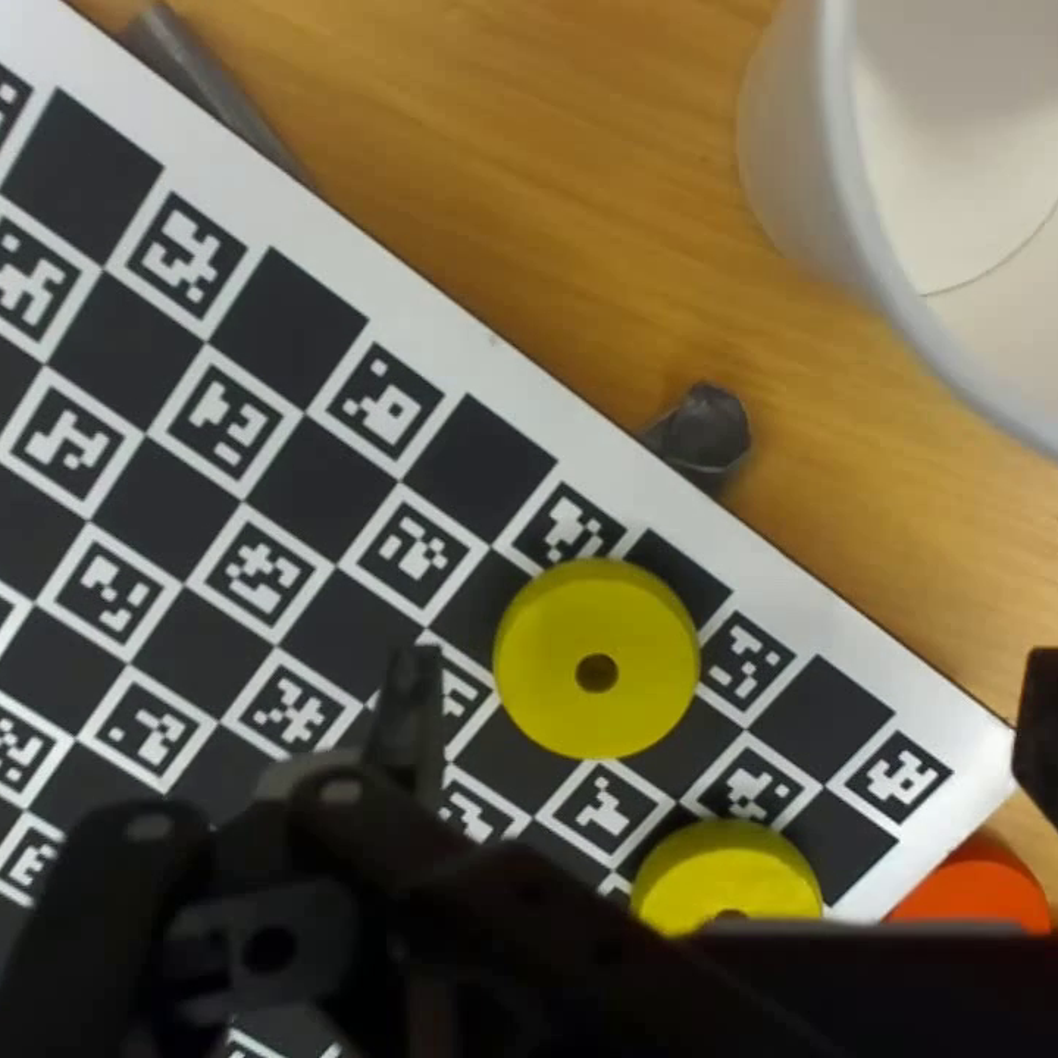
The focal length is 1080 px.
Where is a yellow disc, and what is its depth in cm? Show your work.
Location: (595, 637)
Endpoints: (494, 659), (697, 659)
Size in pixels = 697 − 494 = 203 px
True size ≈ 3.6 cm
Distance from the camera = focal length × true size ÷ size in pixels = 1080 × 3.6 ÷ 203 = 19.2 cm
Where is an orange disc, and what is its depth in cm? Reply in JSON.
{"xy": [980, 886], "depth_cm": 22.4}
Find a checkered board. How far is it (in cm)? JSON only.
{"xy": [66, 453], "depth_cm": 19.0}
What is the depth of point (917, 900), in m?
0.224
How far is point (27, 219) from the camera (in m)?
0.177
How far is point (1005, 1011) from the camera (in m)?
0.086
